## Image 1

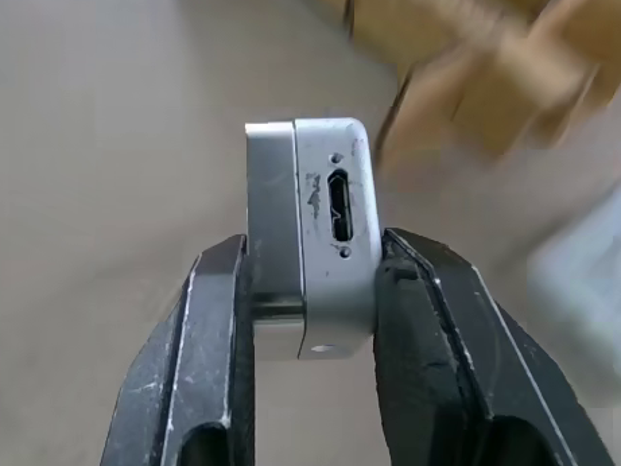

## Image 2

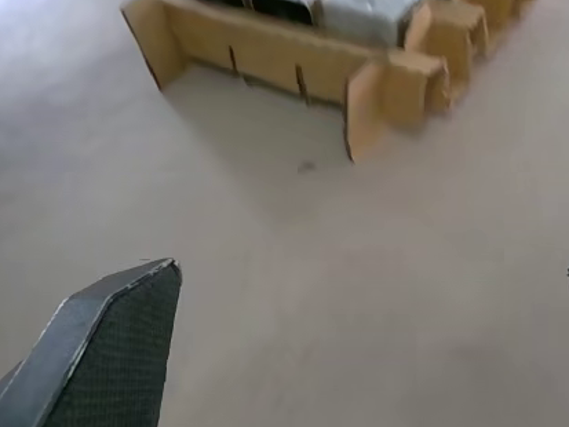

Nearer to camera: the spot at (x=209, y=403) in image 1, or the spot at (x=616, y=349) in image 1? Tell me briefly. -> The spot at (x=209, y=403) in image 1 is in front.
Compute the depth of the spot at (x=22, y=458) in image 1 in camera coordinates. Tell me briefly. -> 127mm, roughly.
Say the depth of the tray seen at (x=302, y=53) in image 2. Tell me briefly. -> I'd say 270mm.
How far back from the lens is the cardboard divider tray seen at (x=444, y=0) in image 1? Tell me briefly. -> Its depth is about 144mm.
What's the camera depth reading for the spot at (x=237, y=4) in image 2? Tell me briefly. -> 302mm, roughly.
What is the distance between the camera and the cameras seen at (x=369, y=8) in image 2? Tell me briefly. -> I'd say 258mm.
